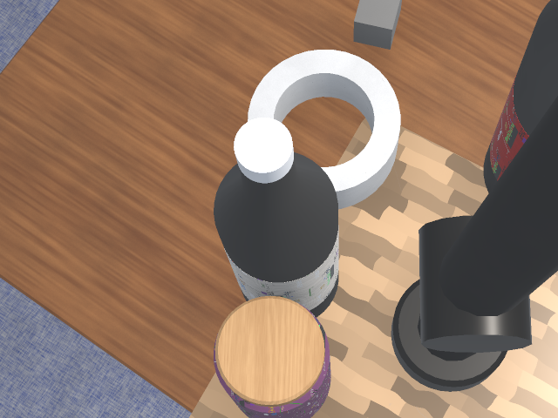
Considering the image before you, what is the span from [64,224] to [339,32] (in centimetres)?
27.1

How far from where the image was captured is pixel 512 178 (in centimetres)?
46.8

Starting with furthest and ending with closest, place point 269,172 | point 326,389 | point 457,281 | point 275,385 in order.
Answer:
point 326,389 → point 275,385 → point 457,281 → point 269,172

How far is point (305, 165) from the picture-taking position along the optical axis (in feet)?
2.144

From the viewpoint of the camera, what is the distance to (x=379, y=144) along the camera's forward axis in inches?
32.65

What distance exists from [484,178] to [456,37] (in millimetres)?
123

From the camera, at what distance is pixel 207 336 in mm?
845

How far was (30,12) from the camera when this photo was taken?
1635 millimetres

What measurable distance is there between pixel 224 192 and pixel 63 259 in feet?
0.832

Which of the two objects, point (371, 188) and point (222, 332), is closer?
point (222, 332)

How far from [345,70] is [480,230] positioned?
33.7cm

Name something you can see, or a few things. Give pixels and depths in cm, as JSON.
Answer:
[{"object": "jar", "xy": [274, 359], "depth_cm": 70.3}]

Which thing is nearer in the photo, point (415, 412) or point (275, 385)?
point (275, 385)

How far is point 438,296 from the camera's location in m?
0.648

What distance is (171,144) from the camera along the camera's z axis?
0.891 metres

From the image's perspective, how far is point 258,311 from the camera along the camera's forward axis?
0.713 metres

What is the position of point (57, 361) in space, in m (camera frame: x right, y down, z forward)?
(-0.297, 0.205, 1.486)

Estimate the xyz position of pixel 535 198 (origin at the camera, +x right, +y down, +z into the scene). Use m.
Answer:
(0.103, -0.004, 0.448)
